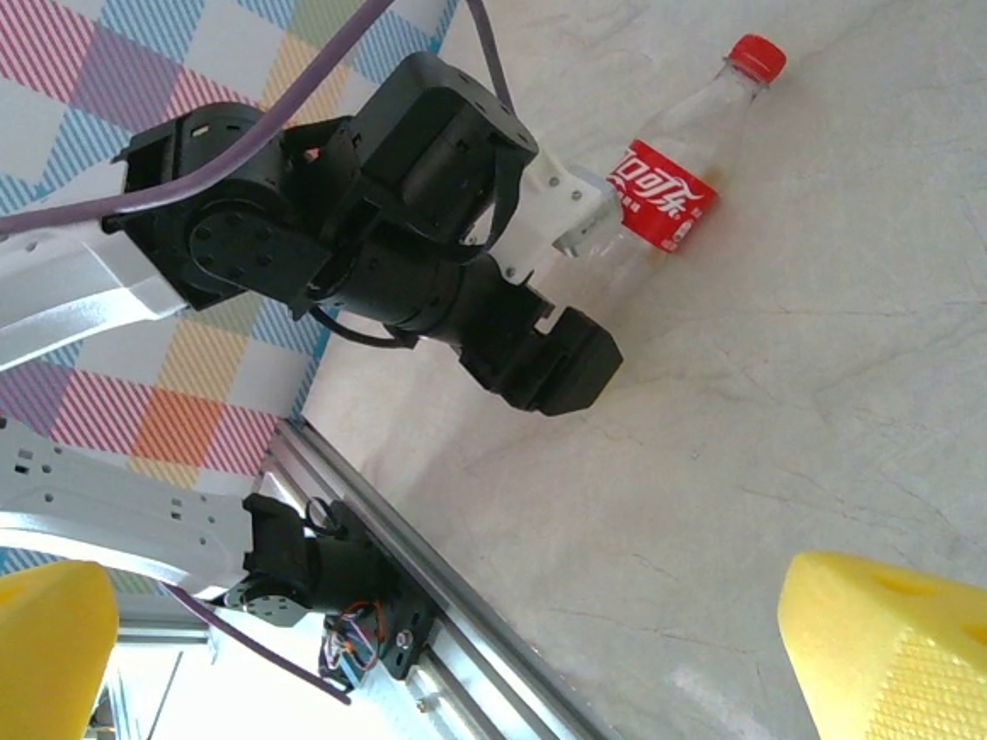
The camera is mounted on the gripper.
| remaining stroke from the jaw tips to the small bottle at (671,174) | 0.322m. |
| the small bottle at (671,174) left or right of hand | Right. |
